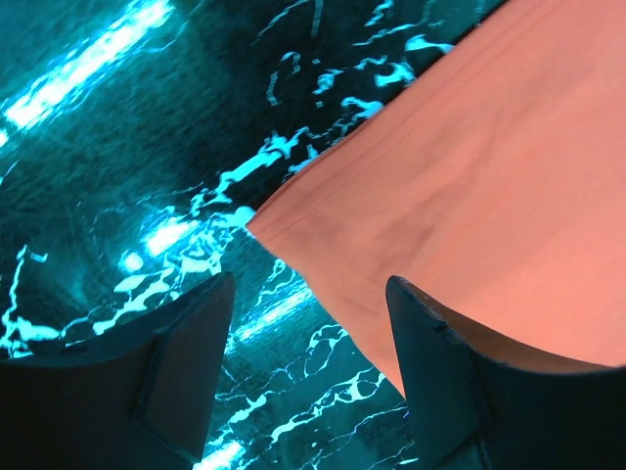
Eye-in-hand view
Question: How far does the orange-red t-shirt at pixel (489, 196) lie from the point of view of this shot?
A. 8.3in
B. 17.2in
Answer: A

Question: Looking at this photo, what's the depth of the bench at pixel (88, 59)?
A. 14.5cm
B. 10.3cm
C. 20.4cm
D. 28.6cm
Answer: A

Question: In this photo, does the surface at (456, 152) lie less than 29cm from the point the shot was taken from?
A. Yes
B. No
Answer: A

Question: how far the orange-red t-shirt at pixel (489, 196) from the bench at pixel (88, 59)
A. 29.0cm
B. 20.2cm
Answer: B

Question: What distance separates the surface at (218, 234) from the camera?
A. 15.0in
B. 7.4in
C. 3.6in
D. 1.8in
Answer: B

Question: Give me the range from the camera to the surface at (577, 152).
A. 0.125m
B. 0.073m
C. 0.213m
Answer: C

